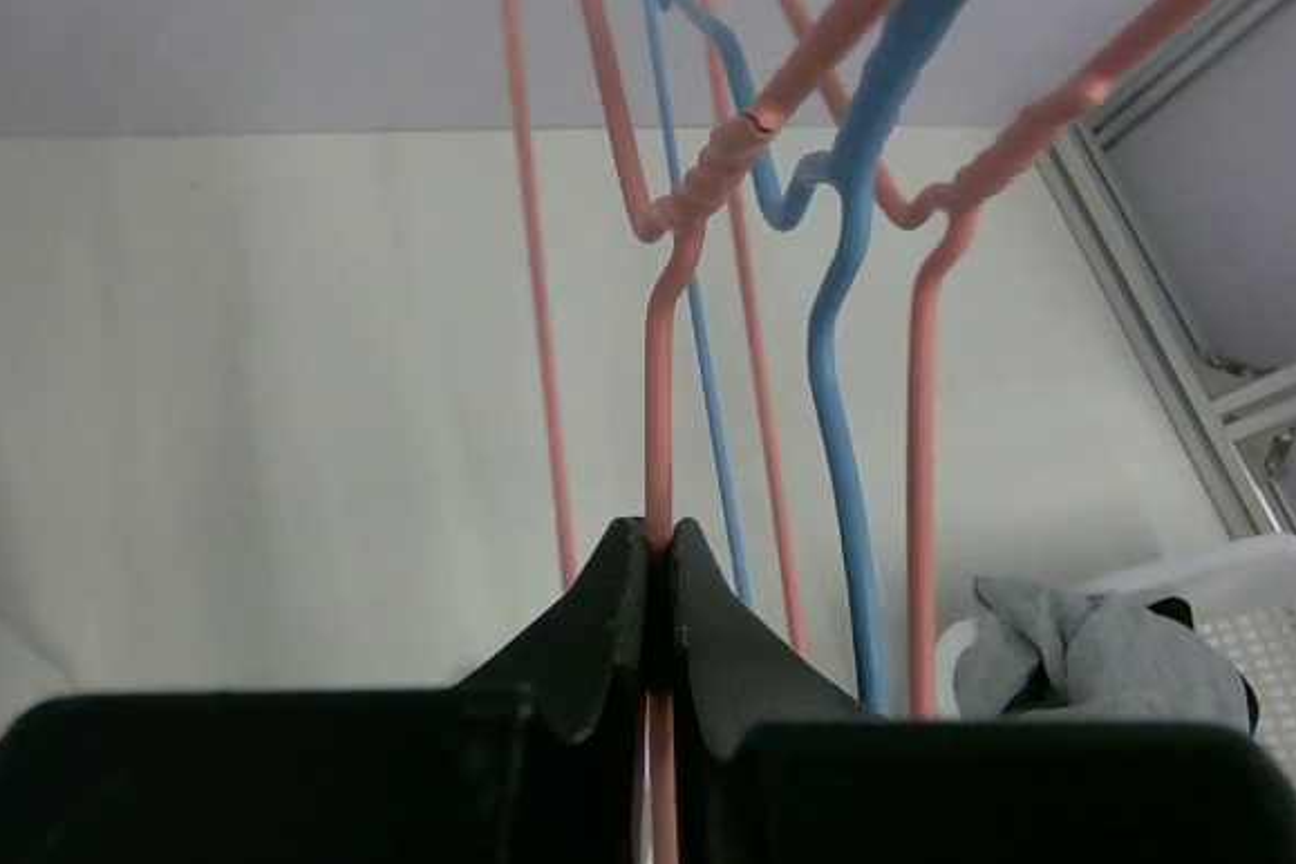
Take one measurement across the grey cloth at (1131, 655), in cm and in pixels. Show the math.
Physical span ≈ 13.6 cm
Edge pixels: (969, 647), (1226, 661)
Span in pixels = √((1226 − 969)² + (661 − 647)²) = 257 px
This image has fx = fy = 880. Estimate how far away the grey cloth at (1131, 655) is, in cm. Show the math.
Distance from the camera = focal length × physical span / span in pixels = 880 × 13.6 / 257 = 46.6 cm
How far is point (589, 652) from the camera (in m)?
0.09
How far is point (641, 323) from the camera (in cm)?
60.7
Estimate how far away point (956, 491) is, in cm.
64.6
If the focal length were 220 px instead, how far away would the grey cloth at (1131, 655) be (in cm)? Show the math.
Distance from the camera = focal length × physical span / span in pixels = 220 × 13.6 / 257 = 11.6 cm
